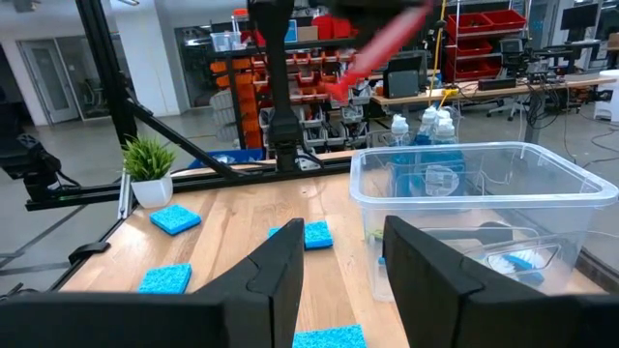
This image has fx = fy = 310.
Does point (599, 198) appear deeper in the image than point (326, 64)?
No.
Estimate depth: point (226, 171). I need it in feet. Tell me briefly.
Depth: 2.6 ft.
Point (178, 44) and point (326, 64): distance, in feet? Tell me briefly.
Estimated: 12.7 ft.
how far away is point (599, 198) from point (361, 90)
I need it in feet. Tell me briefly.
Around 7.1 ft.
